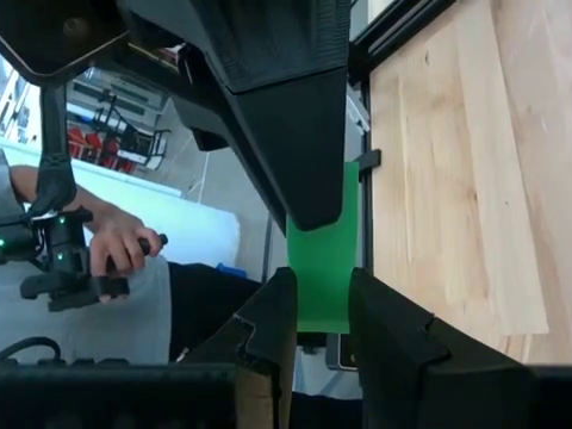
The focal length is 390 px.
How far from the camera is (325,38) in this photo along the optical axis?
86 millimetres

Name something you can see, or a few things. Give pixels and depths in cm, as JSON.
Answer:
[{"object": "green eraser", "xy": [324, 268], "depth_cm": 10.6}]

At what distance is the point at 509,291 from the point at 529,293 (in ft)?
0.057

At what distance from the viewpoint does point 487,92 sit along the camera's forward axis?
41.3cm

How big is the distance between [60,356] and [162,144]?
5544 millimetres

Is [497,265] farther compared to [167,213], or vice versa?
[167,213]

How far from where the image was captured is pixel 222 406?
0.036m

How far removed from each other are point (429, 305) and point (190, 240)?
2449mm

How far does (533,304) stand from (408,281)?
0.137m

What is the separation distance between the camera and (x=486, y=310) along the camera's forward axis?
1.142 feet

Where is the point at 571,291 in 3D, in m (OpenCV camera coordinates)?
(0.222, 0.060, 0.295)

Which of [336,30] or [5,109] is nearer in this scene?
[336,30]

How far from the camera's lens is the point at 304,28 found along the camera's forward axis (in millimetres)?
84

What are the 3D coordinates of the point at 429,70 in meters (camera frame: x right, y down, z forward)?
(0.188, -0.187, 0.502)

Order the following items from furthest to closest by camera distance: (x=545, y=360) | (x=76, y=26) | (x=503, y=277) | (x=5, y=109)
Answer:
(x=5, y=109), (x=503, y=277), (x=545, y=360), (x=76, y=26)

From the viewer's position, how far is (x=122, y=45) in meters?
0.138

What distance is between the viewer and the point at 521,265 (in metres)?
0.333

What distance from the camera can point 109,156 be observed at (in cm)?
519.5
